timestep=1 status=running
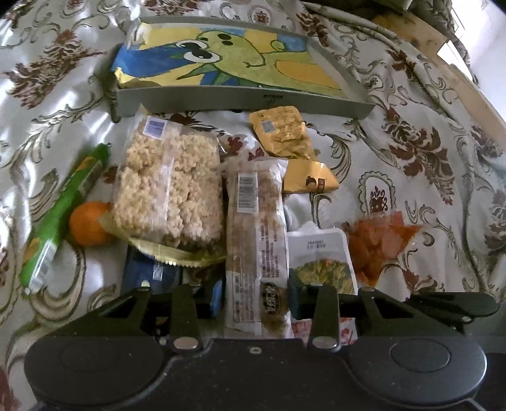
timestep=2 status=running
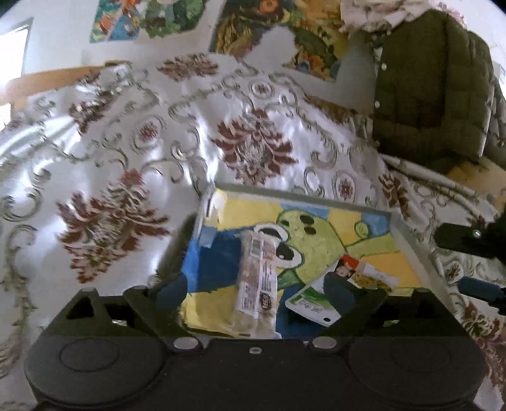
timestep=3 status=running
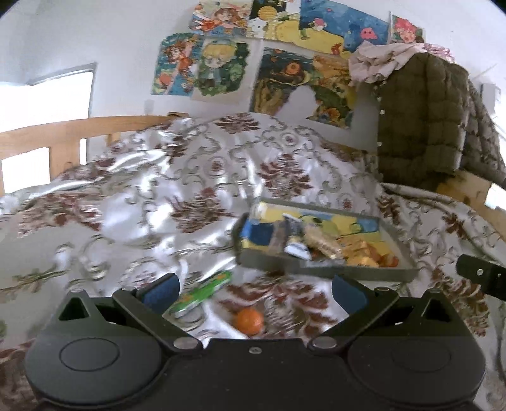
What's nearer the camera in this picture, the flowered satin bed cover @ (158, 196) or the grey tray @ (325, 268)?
The grey tray
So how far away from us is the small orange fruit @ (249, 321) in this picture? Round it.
~27 cm
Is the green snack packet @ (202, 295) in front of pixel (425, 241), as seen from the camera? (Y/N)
Y
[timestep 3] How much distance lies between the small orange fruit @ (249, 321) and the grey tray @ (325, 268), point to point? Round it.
~17 cm
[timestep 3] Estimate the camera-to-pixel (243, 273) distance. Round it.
~38 cm
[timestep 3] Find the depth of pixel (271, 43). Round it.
~96 cm
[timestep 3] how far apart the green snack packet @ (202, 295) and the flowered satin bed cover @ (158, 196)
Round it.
~28 cm
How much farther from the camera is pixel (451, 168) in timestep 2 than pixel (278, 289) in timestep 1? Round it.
35 cm
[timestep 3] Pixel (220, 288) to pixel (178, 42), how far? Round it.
~128 cm
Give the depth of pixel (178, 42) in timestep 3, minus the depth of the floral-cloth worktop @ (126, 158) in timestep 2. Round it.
63 cm
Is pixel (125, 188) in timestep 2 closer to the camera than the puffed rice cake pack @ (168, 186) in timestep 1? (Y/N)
N
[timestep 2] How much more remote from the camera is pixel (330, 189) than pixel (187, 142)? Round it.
~7 cm
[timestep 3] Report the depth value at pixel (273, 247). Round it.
~41 cm
